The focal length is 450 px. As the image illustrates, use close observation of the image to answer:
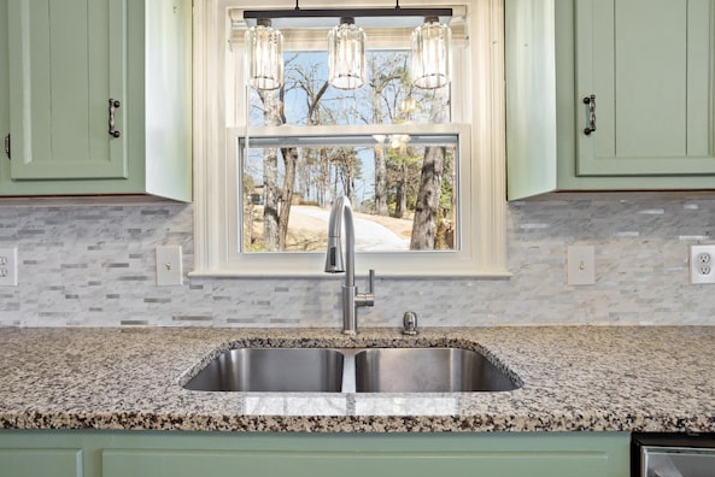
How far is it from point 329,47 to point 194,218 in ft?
2.28

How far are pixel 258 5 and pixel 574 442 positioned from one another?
60.4 inches

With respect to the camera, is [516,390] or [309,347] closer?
[516,390]

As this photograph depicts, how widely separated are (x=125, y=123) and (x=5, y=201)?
57cm

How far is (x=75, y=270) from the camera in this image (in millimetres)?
1464

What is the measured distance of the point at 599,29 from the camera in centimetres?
114

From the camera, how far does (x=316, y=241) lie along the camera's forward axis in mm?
1542

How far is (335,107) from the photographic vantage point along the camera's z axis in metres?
1.56

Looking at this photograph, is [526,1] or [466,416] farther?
[526,1]

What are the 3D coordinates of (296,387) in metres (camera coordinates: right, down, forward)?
(-0.18, 0.44, 1.31)

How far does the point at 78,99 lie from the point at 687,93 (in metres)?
1.55

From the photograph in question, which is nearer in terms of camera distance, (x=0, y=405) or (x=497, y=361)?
(x=0, y=405)

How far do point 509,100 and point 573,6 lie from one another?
0.34 metres

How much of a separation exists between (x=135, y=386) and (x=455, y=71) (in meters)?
1.35

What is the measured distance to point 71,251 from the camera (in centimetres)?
146

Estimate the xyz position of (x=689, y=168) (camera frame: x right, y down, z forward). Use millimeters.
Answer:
(834, -177, 1152)

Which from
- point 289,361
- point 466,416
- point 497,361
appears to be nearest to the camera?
point 466,416

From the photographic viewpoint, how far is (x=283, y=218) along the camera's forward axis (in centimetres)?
155

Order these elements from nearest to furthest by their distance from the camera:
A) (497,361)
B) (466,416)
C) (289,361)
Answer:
(466,416)
(497,361)
(289,361)

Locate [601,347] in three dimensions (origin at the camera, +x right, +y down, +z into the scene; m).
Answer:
(0.65, 0.29, 1.21)

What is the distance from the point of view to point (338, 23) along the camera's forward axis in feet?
5.07

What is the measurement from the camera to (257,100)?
1.56 m

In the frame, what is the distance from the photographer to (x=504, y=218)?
146 cm
